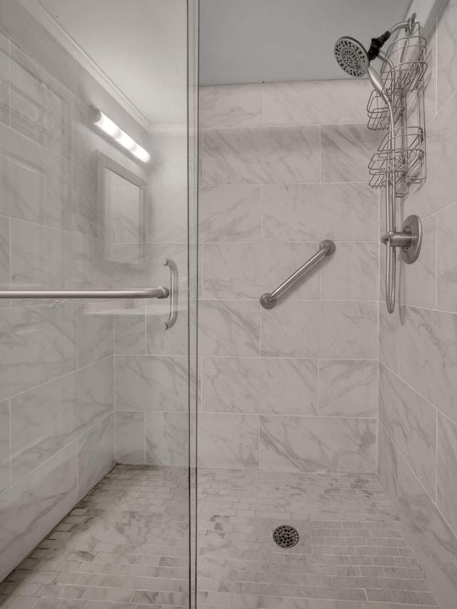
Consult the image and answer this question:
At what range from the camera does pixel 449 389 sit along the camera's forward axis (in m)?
1.13

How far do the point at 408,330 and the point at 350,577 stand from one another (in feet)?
2.75

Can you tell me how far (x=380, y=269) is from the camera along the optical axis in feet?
6.47

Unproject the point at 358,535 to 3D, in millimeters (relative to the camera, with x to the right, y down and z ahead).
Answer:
(471, 835, 1484)

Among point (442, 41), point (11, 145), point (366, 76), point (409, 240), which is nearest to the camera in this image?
point (11, 145)

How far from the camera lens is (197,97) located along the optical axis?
1.00m

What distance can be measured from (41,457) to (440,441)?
1.06m

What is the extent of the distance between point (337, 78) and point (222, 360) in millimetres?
1482

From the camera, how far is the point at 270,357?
2.05 metres

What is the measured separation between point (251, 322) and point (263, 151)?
33.6 inches

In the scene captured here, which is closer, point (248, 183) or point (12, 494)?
point (12, 494)

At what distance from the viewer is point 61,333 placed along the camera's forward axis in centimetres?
88

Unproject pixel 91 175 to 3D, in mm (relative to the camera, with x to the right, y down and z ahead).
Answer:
(-289, -271, 863)

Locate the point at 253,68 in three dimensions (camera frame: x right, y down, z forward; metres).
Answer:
(0.12, -1.09, 1.90)

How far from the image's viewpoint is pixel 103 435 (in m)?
0.91

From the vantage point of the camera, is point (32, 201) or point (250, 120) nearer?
point (32, 201)

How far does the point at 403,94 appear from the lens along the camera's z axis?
1538 mm

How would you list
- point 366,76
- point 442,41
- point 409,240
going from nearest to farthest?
point 442,41 < point 409,240 < point 366,76

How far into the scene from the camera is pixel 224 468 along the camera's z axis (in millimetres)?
2076

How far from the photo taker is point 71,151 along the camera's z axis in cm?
86

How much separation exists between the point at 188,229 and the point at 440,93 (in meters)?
0.91

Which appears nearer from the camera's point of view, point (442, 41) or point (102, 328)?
point (102, 328)

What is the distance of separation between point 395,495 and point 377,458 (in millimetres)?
371
